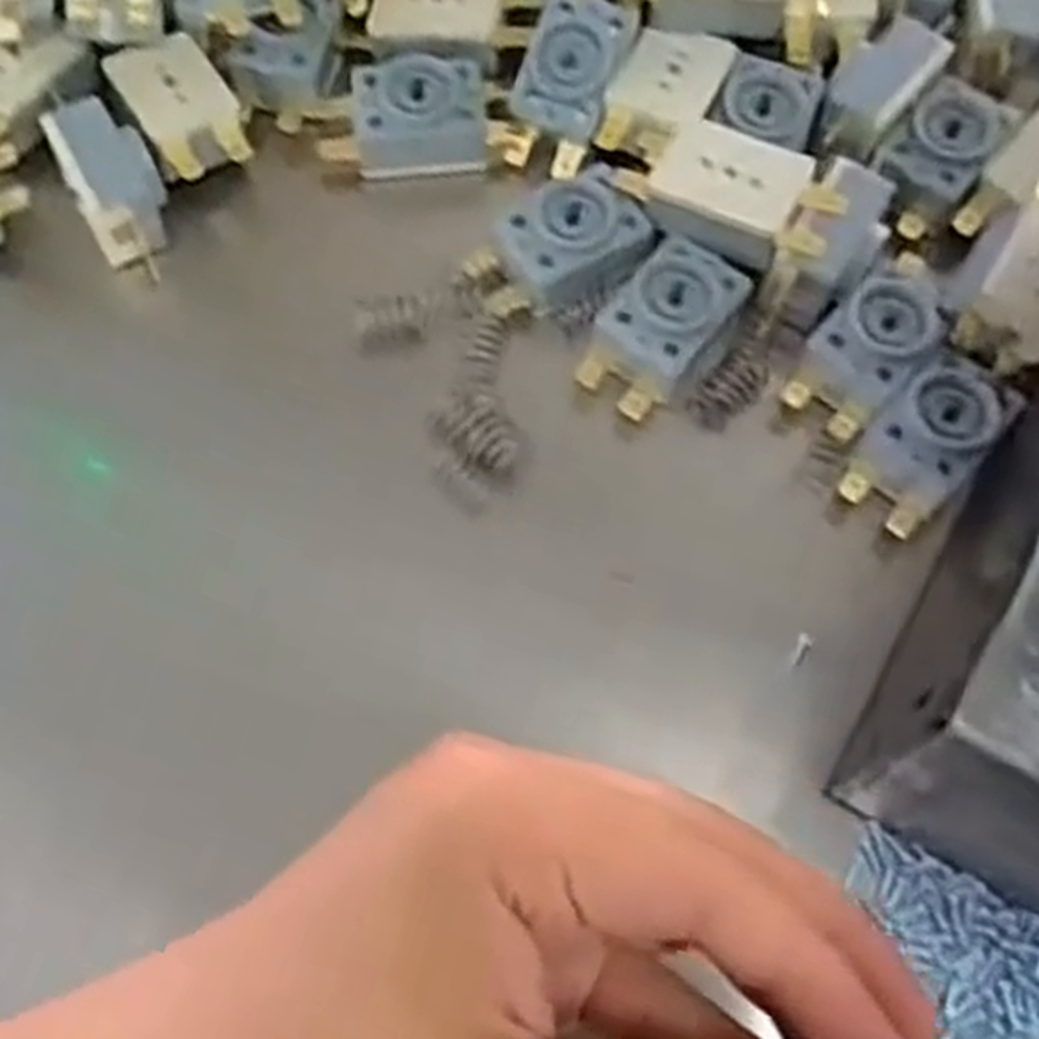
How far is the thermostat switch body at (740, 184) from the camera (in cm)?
33.5
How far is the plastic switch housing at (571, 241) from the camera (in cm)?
34.5
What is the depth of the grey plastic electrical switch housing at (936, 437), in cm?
32.1
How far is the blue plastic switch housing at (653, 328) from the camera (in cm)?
33.4
